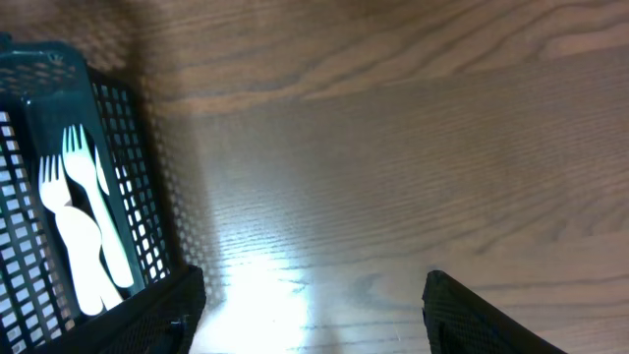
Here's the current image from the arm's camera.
**How far past the fingertips, in the pointing direction, is the white fork seen at (x=77, y=158)?
[1] 9.6 cm [2] 19.1 cm**
[2] 19.1 cm

**how do i move the hand so it points straight at the black basket seen at (x=57, y=94), left/right and up/down
[1] 22.9 cm to the left / 2.0 cm up [2] 22.9 cm to the right / 2.0 cm up**
[1] 22.9 cm to the left / 2.0 cm up

**the white handle seen at (x=112, y=245) less than 50 cm from the end effector fingertips
[1] Yes [2] No**
[1] Yes

